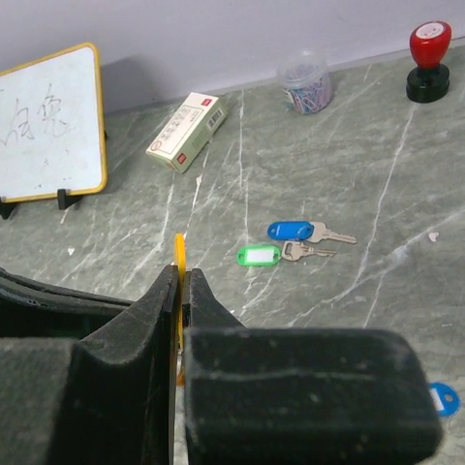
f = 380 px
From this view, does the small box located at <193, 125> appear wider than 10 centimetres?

no

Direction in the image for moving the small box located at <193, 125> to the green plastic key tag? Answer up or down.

down

